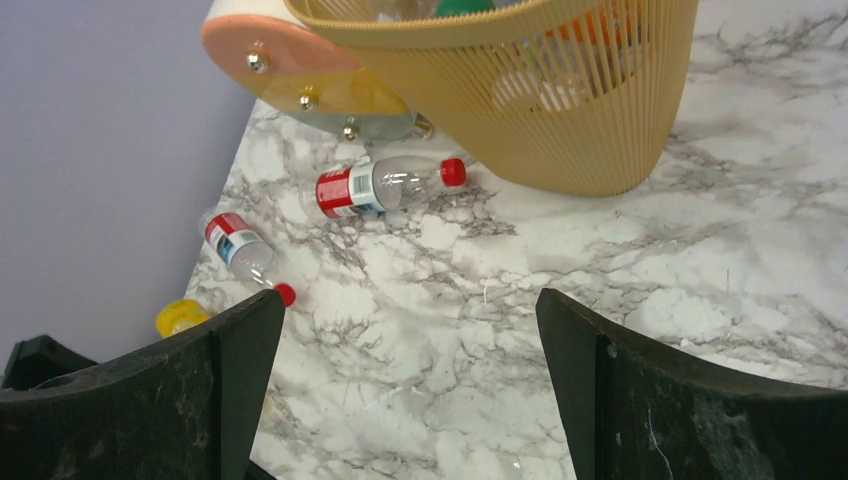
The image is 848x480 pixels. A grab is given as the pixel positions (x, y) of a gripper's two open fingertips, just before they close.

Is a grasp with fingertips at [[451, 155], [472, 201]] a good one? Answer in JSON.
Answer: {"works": false, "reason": "blocked"}

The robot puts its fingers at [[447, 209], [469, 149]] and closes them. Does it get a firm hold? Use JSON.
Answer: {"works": true}

